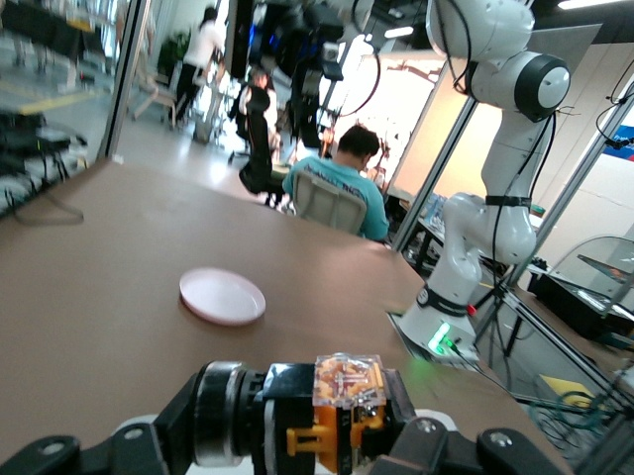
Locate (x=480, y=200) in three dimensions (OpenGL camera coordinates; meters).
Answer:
(0.391, 0.101, -0.931)

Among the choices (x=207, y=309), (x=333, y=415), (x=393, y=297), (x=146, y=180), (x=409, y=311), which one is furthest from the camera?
(x=146, y=180)

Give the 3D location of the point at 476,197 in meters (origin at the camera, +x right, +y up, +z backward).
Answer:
(0.386, 0.110, -0.943)

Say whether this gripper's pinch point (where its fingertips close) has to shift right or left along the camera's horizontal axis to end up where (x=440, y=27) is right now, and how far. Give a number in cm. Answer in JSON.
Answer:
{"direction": "right", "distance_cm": 21.8}

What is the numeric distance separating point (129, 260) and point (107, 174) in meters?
0.546

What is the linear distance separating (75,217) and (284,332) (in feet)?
1.913

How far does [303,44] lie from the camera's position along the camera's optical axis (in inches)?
18.46

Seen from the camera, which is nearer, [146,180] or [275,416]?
[275,416]

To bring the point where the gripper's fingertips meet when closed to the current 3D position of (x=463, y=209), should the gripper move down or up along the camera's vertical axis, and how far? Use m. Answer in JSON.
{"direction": "up", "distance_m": 0.142}

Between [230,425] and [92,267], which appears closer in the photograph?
[230,425]

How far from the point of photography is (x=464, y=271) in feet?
3.073

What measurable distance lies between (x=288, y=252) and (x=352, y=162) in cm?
91.1

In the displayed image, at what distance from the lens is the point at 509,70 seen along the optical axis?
27.75 inches

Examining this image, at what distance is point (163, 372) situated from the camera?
595 mm

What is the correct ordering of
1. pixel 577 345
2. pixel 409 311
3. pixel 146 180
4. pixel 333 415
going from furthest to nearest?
pixel 577 345, pixel 146 180, pixel 409 311, pixel 333 415

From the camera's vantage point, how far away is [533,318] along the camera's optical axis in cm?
178.9

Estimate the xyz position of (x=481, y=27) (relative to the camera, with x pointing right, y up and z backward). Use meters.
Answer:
(0.272, 0.361, -0.639)

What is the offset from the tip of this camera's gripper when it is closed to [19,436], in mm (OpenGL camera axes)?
(-333, -160, -271)

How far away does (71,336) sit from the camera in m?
0.591

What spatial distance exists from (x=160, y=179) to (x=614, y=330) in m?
2.096

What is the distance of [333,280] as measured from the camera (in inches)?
44.98

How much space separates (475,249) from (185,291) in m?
0.686

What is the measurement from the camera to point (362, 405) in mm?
117

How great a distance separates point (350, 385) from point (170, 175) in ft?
4.867

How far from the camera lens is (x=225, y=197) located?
1.469m

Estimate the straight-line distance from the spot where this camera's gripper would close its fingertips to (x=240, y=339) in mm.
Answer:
602

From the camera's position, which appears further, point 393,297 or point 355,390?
point 393,297
